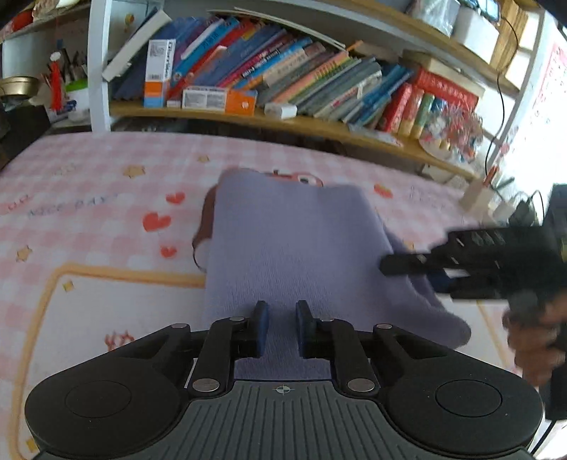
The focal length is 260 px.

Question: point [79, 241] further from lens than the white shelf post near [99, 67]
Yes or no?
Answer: No.

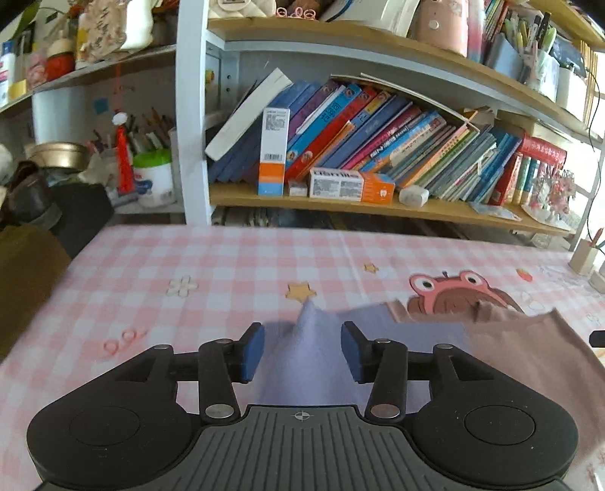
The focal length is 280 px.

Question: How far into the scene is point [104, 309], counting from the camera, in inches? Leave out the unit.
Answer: 10.3

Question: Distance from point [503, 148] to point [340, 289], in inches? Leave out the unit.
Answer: 19.9

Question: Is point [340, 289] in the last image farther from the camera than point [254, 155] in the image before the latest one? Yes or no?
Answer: No.

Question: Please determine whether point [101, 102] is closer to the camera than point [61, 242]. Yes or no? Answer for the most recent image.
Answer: No.

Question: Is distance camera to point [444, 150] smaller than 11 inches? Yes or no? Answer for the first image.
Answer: No.

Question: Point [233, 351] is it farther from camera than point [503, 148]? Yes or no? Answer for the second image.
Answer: No.

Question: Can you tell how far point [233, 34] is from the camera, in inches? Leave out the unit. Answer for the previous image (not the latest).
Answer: 15.5

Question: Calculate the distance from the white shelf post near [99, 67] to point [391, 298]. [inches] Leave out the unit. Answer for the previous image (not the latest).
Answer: 23.0

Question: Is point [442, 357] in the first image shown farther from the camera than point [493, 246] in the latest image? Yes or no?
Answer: No.

